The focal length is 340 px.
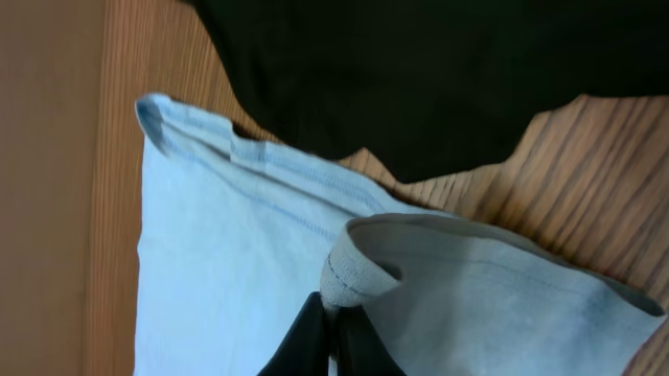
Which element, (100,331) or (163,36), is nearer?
(163,36)

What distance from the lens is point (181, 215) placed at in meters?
0.302

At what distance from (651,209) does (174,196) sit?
1.051 feet

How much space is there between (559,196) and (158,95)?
0.306 meters

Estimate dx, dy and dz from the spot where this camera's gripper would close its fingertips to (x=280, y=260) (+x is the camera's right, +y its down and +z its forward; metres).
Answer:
(-0.037, 0.019, 0.151)

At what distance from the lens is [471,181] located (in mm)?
174

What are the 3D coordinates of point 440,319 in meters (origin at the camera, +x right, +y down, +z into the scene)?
(0.048, 0.058, 0.148)

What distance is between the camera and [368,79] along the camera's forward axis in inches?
6.91

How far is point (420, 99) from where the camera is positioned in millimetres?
162

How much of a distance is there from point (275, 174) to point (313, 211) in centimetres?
4.0

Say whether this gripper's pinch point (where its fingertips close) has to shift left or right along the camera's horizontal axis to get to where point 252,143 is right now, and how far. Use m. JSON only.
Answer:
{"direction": "left", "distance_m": 0.056}

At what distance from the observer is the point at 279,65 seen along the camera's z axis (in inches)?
8.29

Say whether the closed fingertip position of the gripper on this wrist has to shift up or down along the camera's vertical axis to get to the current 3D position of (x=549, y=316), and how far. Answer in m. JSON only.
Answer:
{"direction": "down", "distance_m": 0.023}

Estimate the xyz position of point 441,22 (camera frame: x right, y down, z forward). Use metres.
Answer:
(0.052, -0.078, 0.160)

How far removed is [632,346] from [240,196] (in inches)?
9.31

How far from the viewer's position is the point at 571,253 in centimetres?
15.5

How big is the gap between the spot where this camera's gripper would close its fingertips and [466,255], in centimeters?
8.4

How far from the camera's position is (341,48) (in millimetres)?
185

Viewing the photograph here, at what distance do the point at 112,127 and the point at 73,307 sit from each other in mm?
244

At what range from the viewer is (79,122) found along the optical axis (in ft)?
1.164

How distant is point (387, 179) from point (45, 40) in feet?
1.154

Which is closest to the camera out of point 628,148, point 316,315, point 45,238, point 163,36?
point 316,315

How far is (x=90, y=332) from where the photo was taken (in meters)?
0.427

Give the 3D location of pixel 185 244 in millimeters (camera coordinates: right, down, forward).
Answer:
(-131, 52, 303)

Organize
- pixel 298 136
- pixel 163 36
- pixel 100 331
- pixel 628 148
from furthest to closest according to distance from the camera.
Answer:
1. pixel 100 331
2. pixel 163 36
3. pixel 298 136
4. pixel 628 148

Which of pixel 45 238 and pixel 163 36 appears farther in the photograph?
pixel 45 238

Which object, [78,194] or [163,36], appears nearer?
[163,36]
